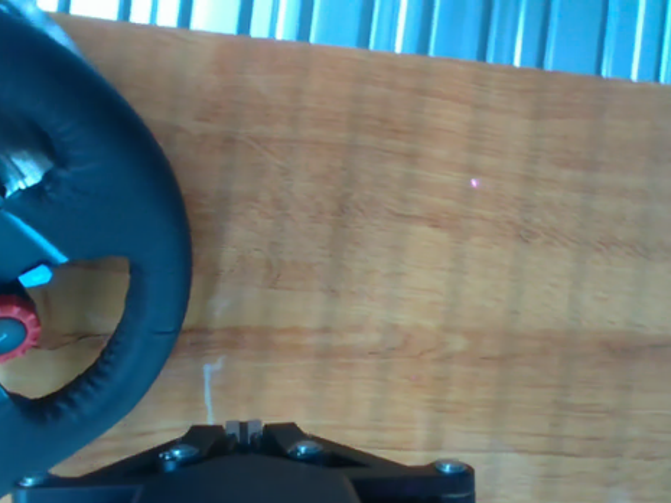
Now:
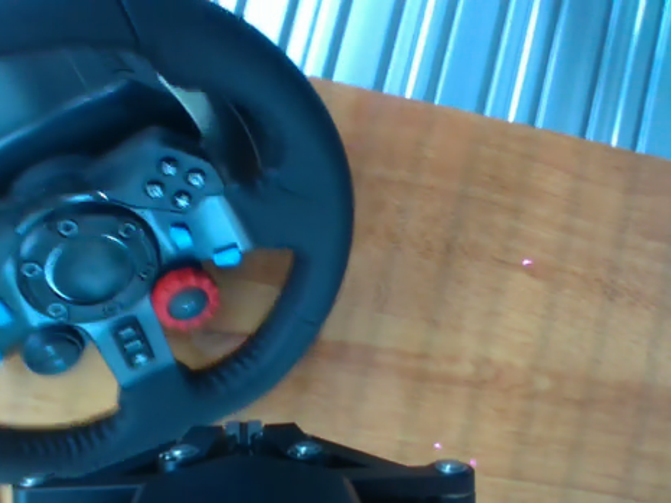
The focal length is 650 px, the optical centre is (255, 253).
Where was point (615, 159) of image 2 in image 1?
[519, 81]
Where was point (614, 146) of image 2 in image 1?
[517, 66]
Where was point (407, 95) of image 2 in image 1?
[279, 30]
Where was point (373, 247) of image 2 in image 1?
[257, 216]
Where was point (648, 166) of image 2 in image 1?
[558, 84]
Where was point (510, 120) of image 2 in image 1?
[397, 48]
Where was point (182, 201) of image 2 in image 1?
out of view
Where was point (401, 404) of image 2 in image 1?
[306, 385]
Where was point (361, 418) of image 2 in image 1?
[264, 407]
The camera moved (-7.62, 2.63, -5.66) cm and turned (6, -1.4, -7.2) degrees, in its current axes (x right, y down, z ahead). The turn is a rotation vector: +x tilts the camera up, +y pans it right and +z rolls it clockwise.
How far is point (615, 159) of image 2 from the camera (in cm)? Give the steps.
Match in image 1: (519, 81)
Lens distortion: small
Corrected for the turn = (519, 81) rotated by (-6, 1.4, 7.2) degrees = (548, 185)
Disparity in x = 548 - 615 = -67 px
Pixels from centre = 548 - 255 = 293 px
Depth = (focal length * move right - pixels from centre * move ahead) / disparity = (650 * (-7.62) - 293 * (-5.66)) / (-67) = (-4953 - (-1658.38)) / (-67) = -3294.62 / (-67) = 49.2 cm
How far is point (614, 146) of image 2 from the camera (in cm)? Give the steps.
Match in image 1: (517, 66)
Lens distortion: small
Corrected for the turn = (517, 66) rotated by (-6, 1.4, 7.2) degrees = (547, 171)
Disparity in x = 547 - 614 = -67 px
Pixels from centre = 547 - 255 = 292 px
Depth = (focal length * move right - pixels from centre * move ahead) / disparity = (650 * (-7.62) - 292 * (-5.66)) / (-67) = (-4953 - (-1652.72)) / (-67) = -3300.28 / (-67) = 49.3 cm
